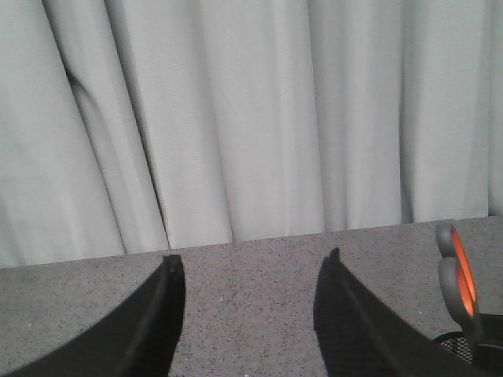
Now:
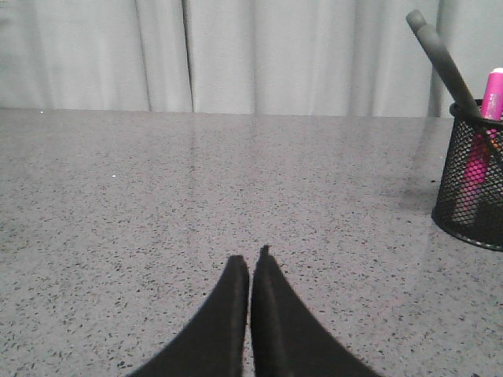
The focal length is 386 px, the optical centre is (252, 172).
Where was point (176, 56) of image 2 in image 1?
[145, 204]
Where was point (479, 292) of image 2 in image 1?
out of view
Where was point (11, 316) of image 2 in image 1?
out of view
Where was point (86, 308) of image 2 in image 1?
out of view
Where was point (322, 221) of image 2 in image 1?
out of view
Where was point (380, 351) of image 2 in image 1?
out of view
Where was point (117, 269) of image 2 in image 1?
out of view
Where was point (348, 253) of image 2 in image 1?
out of view
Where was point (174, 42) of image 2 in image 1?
[142, 191]
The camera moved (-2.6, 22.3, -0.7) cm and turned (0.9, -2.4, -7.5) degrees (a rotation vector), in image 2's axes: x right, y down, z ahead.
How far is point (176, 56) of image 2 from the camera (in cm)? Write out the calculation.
In image 1: (145, 204)
Lens distortion: small
With the camera's turn undone = (145, 204) rotated by (-0.9, 2.4, 7.5) degrees = (158, 197)
Disparity in y = 197 − 56 = 141 px
Pixels from centre = 197 − 172 = 25 px
Depth = (focal length × move down − pixels from centre × move ahead) / disparity = (386 × 22.3 − 25 × (-0.7)) / 141 = (8607.8 − (-17.5)) / 141 = 8625.3 / 141 = 61.2 cm
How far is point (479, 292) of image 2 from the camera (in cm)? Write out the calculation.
In image 1: out of view, so can't triangulate
Estimated depth ≈ 24.9 cm
